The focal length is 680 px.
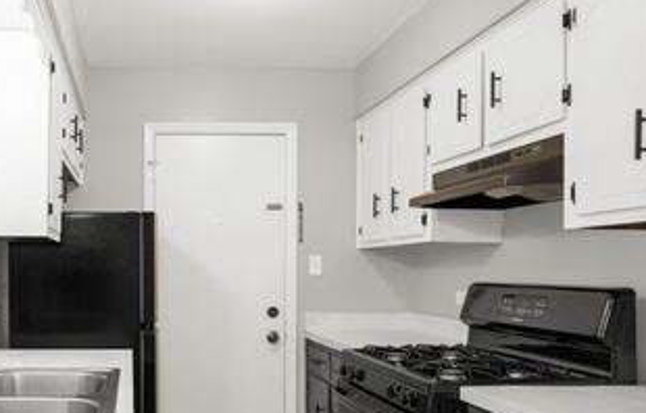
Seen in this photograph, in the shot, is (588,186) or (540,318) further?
(540,318)

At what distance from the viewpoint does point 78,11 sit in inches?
126

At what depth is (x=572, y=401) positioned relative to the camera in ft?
6.23

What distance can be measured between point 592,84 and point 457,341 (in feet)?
5.36

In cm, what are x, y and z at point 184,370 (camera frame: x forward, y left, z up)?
(382, 80, -95)

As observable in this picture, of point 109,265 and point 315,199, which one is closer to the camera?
point 109,265

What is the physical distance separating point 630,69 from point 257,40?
2069mm

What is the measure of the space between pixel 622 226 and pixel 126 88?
2.79 m

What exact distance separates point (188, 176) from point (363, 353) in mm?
1696

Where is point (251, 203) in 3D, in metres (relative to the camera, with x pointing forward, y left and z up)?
(4.04, 0.43, 0.01)

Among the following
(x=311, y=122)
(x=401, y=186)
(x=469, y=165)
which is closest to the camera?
(x=469, y=165)

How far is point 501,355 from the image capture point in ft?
9.20

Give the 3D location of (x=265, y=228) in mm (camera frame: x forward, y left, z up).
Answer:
(4045, 349, -133)

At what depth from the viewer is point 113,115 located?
3899 millimetres

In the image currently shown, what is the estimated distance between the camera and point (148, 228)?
3.03 metres

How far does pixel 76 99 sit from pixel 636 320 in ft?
8.22

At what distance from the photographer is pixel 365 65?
13.5 feet

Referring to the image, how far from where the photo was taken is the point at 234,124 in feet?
13.3

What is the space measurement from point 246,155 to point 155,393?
1619 mm

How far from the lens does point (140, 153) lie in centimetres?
390

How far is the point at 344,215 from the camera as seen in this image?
4129mm

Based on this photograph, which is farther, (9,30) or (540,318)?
(540,318)

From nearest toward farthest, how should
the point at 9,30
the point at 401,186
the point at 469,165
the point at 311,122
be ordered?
the point at 9,30 → the point at 469,165 → the point at 401,186 → the point at 311,122
